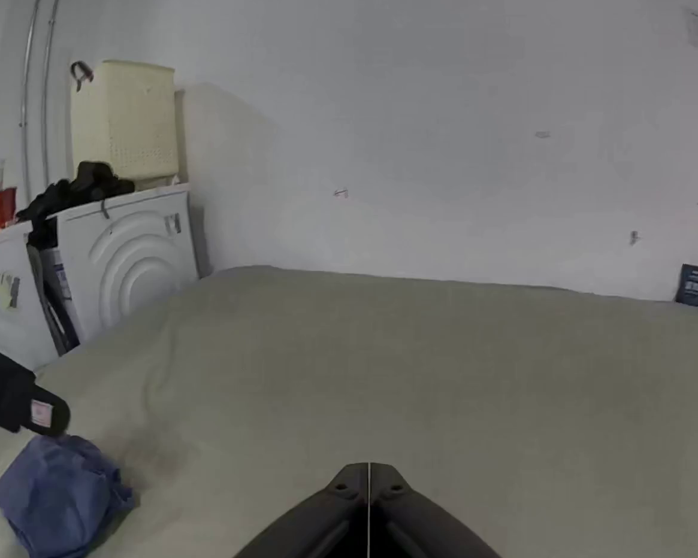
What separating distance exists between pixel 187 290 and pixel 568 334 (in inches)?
41.90

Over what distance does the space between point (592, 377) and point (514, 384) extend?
0.509 feet

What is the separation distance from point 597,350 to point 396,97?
90.3 cm

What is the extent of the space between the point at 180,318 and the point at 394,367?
0.569 metres

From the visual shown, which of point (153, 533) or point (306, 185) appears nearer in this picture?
point (153, 533)

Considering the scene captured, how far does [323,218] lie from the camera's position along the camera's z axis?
1.191m

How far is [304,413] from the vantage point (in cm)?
45.2

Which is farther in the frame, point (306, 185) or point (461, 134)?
point (306, 185)

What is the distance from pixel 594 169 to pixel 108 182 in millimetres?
1484

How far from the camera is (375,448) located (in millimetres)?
377

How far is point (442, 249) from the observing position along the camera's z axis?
1071mm

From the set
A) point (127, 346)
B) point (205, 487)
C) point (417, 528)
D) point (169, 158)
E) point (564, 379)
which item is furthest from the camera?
point (169, 158)

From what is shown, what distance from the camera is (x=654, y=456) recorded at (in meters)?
0.277

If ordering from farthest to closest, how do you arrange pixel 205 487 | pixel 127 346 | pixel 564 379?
1. pixel 127 346
2. pixel 564 379
3. pixel 205 487

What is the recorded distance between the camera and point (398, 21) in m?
0.897

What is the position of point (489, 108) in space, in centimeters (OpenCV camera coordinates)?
(40.8, -52.6, 89.3)

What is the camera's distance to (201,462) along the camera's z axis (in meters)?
0.359

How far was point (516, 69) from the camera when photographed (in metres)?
0.823

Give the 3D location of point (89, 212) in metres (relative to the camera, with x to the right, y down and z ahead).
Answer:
(-0.756, -0.214, 0.805)

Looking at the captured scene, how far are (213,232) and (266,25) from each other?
862 mm

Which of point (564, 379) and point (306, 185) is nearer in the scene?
point (564, 379)

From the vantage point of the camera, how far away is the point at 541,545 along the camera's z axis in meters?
0.220

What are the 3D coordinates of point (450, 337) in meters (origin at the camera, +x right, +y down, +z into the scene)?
(0.202, 0.115, 0.652)
